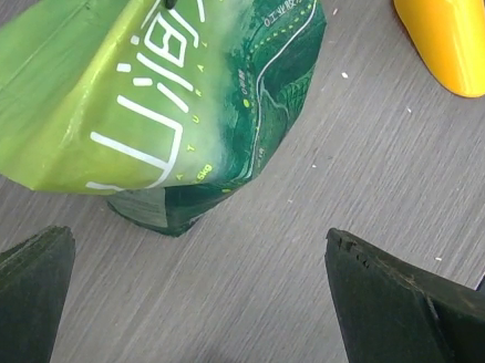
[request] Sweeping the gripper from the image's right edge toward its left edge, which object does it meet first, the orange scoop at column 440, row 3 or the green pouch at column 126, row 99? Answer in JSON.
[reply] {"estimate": "the orange scoop"}
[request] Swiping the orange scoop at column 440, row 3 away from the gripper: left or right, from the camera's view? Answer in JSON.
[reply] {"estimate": "right"}
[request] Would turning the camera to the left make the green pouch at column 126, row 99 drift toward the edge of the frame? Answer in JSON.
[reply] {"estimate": "no"}
